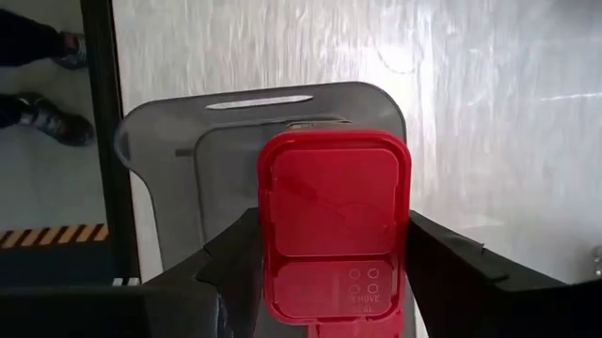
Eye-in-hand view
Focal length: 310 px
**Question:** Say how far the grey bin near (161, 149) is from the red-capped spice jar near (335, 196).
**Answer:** 13.6 centimeters.

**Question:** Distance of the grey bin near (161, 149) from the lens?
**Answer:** 18.4 centimeters.

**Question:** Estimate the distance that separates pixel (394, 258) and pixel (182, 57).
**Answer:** 20.3 centimeters.

